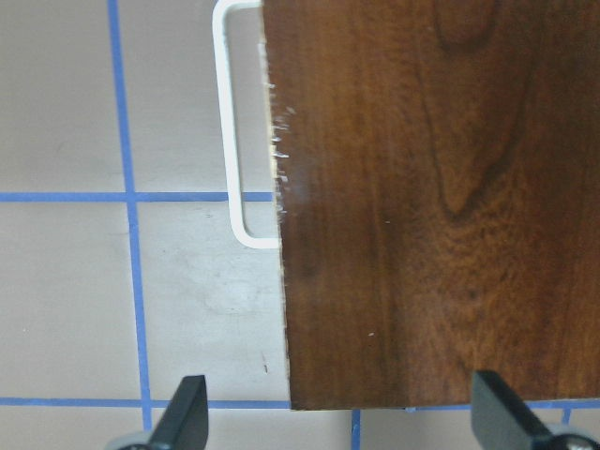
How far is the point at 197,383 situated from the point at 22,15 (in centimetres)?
45.7

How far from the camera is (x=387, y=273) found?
0.248 meters

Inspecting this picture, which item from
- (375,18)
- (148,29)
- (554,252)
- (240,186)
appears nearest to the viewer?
(375,18)

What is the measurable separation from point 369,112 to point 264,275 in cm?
27.3

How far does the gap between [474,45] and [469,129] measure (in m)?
0.043

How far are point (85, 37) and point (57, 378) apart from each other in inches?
14.63

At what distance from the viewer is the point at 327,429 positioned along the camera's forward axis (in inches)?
19.71

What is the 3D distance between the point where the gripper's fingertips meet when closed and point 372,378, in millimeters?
110

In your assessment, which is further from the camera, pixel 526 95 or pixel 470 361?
pixel 470 361

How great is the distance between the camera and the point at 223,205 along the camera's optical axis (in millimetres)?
456

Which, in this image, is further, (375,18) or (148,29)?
(148,29)

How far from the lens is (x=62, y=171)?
0.452 meters

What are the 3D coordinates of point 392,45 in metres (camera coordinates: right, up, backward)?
(0.046, 0.094, -0.225)

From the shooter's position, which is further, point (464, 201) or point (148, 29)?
point (148, 29)

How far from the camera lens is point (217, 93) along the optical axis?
436 mm

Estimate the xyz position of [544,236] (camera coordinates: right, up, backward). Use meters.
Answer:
(0.136, -0.006, -0.244)

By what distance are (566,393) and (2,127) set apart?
0.543 meters

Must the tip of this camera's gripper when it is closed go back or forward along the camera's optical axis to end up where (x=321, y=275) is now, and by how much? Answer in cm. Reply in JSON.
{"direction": "forward", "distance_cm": 8.8}

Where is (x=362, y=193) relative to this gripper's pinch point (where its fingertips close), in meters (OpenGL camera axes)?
(0.021, 0.076, -0.079)

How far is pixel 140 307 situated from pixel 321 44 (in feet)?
1.191

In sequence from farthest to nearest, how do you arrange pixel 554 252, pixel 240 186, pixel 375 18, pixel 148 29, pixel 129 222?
pixel 129 222 → pixel 148 29 → pixel 240 186 → pixel 554 252 → pixel 375 18

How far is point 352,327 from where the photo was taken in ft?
0.835

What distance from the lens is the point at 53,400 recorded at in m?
0.499

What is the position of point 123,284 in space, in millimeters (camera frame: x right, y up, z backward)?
(-195, -63, -472)

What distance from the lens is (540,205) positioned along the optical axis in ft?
0.791

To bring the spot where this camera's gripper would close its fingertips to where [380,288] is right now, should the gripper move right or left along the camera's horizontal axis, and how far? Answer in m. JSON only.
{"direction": "right", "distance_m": 0.032}

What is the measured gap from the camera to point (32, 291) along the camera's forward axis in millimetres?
475
